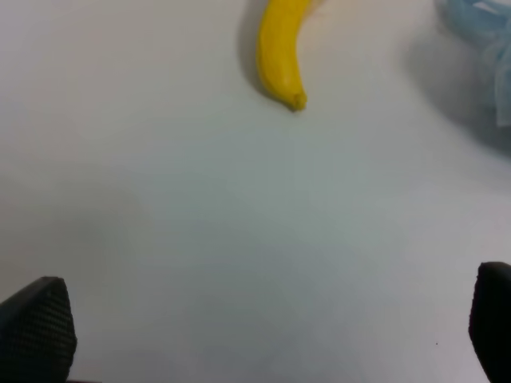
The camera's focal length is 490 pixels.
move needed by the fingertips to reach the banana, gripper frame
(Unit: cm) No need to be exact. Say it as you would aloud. two centimetres right, five centimetres up, twenty-nine centimetres forward
